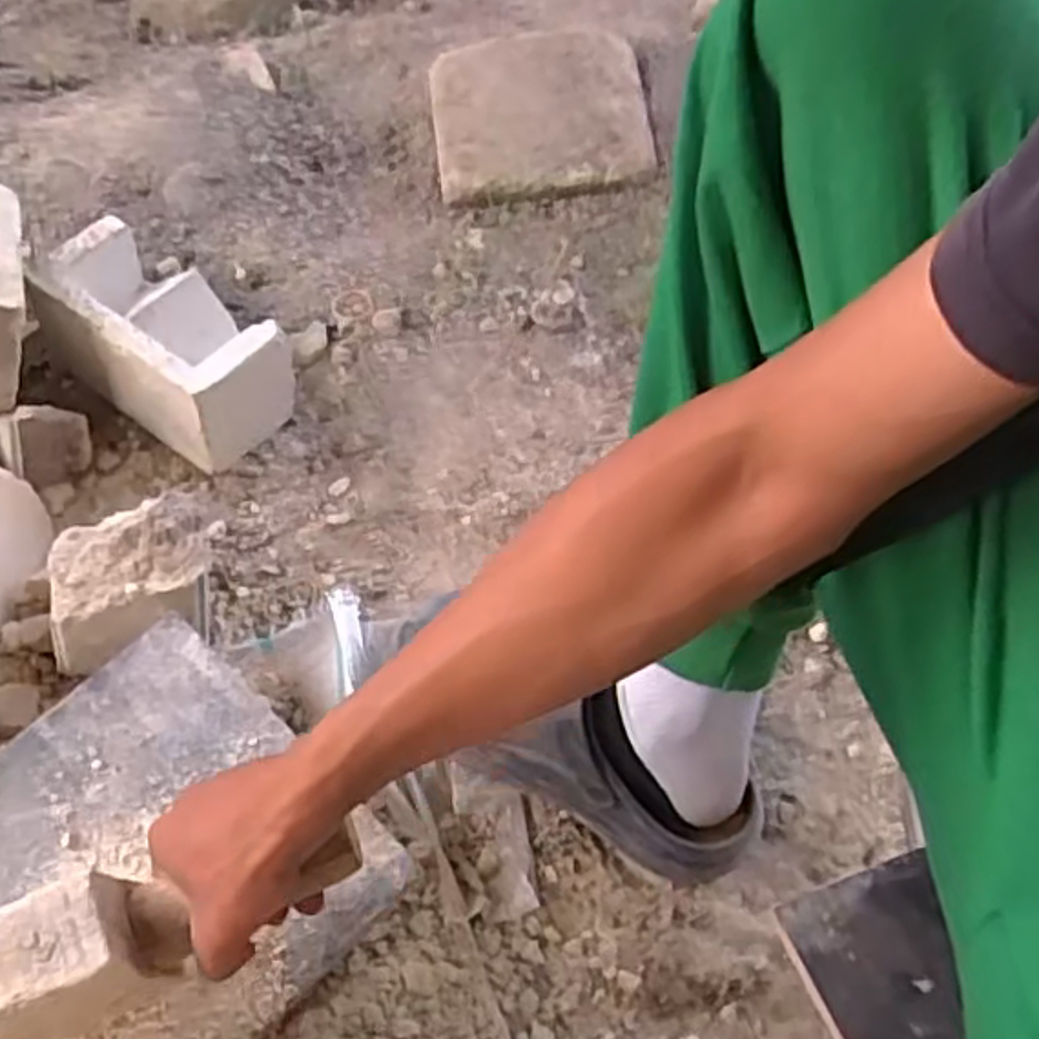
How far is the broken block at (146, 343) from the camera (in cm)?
85.1
